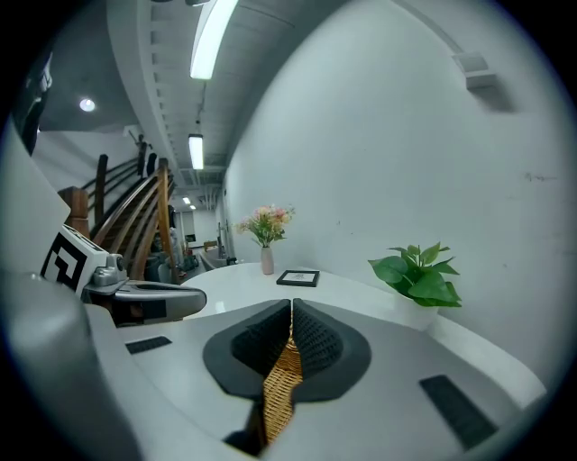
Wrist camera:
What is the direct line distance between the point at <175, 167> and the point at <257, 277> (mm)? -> 3658mm
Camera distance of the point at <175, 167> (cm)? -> 248.0cm
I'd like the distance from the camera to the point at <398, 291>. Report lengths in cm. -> 20.9cm
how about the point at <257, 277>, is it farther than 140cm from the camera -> No
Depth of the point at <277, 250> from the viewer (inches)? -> 38.8in
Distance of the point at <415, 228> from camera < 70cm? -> Yes
